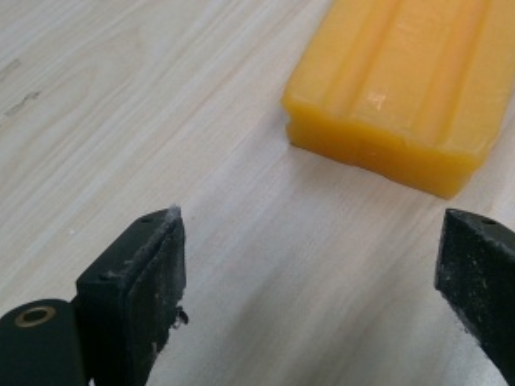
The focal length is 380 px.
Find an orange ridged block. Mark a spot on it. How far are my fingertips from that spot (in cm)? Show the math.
Where the fingertips would meet: pixel (310, 233), depth ~ 11.4 cm
Orange ridged block: pixel (397, 94), depth ~ 12.4 cm
Ahead = object depth - fingertip depth = 12.4 - 11.4 = 1.0 cm
Right of the fingertips ~ 3.0 cm
Down from the fingertips ~ -4.5 cm
Distance = sqrt(ahead**2 + right**2 + down**2) = sqrt(1.0**2 + 3.0**2 + (-4.5)**2) = 5.5 cm
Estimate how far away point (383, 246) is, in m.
0.137
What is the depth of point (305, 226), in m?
0.142
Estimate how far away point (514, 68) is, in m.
0.124
